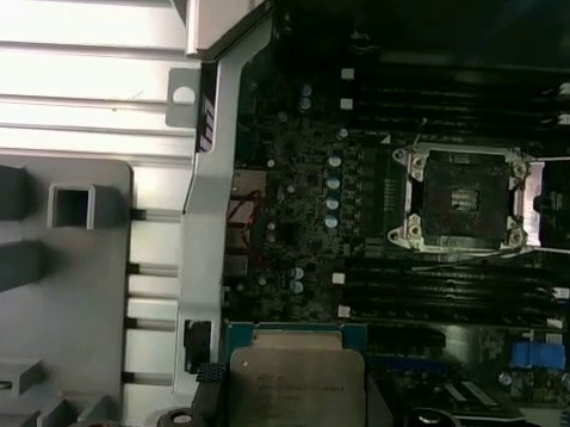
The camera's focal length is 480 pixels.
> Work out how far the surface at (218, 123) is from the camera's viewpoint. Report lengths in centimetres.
19.1cm, roughly.
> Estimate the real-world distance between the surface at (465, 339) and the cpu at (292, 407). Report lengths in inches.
I'd say 8.6in.
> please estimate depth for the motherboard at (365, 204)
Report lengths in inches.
Somewhere near 12.7in.
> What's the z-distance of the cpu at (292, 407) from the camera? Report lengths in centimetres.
Maybe 15.1cm.
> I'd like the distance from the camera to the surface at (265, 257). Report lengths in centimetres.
32.4cm from the camera.
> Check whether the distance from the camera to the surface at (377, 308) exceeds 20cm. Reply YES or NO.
YES
